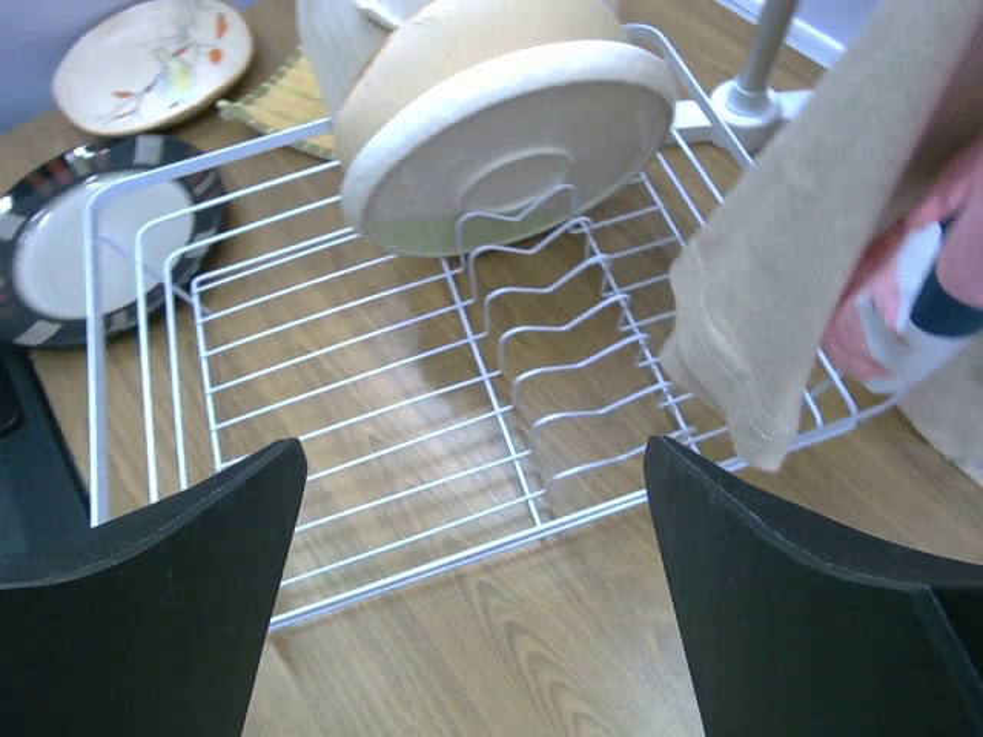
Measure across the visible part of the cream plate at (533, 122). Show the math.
Physical size ≈ 19.1 cm
Opposite edges: (345, 208), (673, 87)
Size in the image = √((673 − 345)² + (208 − 87)²) = 350 px
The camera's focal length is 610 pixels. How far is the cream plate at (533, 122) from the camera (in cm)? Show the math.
Depth = focal length × physical size / size in the image = 610 × 19.1 / 350 = 33.3 cm
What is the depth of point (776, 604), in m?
0.079
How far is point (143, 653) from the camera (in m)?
0.082
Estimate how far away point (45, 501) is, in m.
0.425
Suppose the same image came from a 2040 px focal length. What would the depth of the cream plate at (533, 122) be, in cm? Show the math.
Depth = focal length × physical size / size in the image = 2040 × 19.1 / 350 = 111.3 cm
